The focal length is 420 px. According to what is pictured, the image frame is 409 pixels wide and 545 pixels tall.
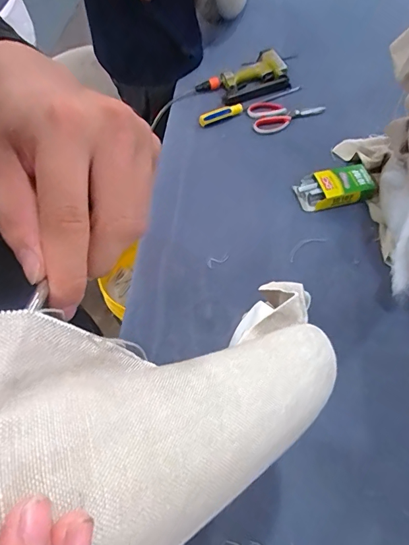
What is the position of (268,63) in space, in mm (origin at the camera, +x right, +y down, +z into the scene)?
(172, -563, 1134)

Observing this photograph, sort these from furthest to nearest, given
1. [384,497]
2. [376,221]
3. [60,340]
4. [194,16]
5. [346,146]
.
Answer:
[194,16], [346,146], [376,221], [384,497], [60,340]

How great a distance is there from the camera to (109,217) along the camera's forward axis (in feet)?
0.659

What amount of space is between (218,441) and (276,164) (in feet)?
2.760

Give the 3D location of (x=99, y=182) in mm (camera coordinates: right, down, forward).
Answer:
(-50, -43, 200)

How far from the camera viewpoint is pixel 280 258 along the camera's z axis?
0.821 meters

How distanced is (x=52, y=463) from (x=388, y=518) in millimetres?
602

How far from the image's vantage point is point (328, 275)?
2.611 feet

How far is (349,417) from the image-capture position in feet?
2.153

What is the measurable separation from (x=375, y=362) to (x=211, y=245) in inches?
14.66

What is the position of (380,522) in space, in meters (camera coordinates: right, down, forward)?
(0.243, 0.345, 0.580)

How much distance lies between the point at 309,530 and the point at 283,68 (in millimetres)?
1044

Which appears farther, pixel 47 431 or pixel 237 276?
pixel 237 276

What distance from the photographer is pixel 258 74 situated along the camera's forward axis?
1140 millimetres

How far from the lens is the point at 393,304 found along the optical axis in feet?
2.470

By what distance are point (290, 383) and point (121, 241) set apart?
5.48 inches

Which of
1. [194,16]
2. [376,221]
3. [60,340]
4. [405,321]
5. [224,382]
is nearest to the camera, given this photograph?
[60,340]

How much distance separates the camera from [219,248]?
0.851 meters

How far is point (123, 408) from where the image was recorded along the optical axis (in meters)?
0.173

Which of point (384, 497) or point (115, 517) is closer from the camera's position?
point (115, 517)

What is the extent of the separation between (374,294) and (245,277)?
236 millimetres

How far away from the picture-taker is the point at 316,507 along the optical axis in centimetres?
59.3

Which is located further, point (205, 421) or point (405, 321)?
point (405, 321)
